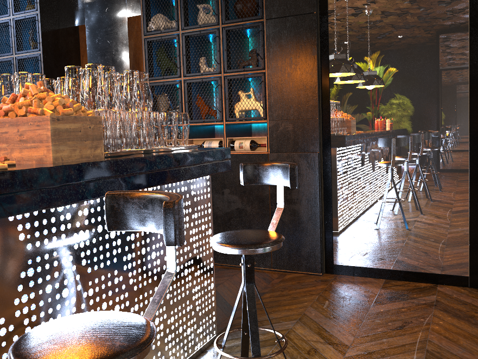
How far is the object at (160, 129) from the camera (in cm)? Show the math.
Endpoints: (160, 112), (162, 146)
True size ≈ 20.2 cm
Size in the image = sqrt((162 - 160)^2 + (146 - 112)^2) = 34 px
Focal length ≈ 480 px
Depth = focal length * true size / size in the image = 480 * 20.2 / 34 = 285.2 cm
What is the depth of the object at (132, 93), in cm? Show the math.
Endpoints: (132, 70), (132, 111)
True size ≈ 20.9 cm
Size in the image = 111 - 70 = 41 px
Depth = focal length * true size / size in the image = 480 * 20.9 / 41 = 244.7 cm
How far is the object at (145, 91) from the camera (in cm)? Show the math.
Endpoints: (141, 71), (149, 111)
True size ≈ 21.3 cm
Size in the image = sqrt((149 - 141)^2 + (111 - 71)^2) = 41 px
Depth = focal length * true size / size in the image = 480 * 21.3 / 41 = 249.4 cm
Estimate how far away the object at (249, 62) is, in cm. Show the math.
Endpoints: (239, 62), (259, 62)
True size ≈ 18.4 cm
Size in the image = 259 - 239 = 20 px
Depth = focal length * true size / size in the image = 480 * 18.4 / 20 = 441.6 cm
